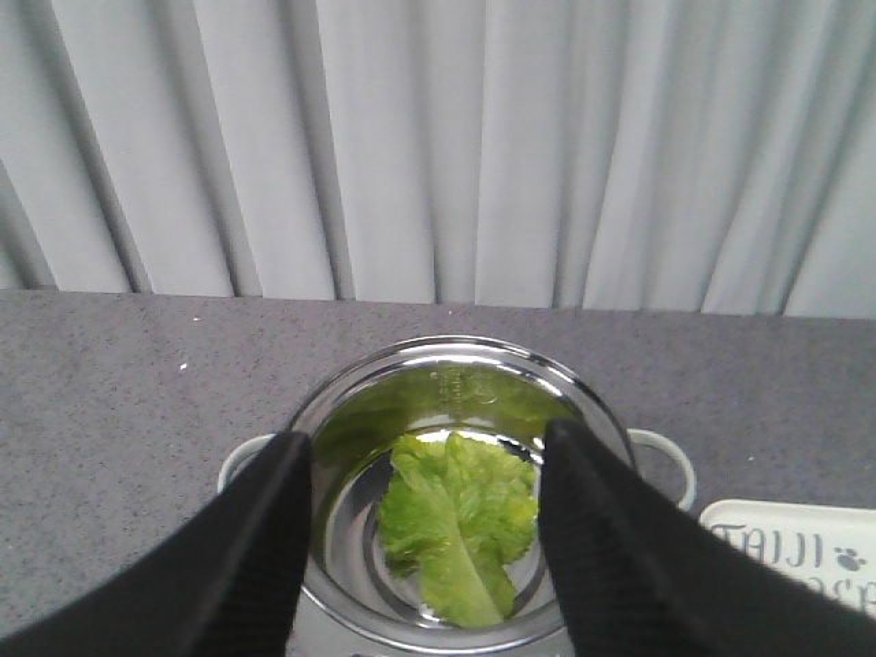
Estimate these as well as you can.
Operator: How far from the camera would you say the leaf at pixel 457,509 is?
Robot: 0.47 m.
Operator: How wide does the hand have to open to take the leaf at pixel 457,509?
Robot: 0.10 m.
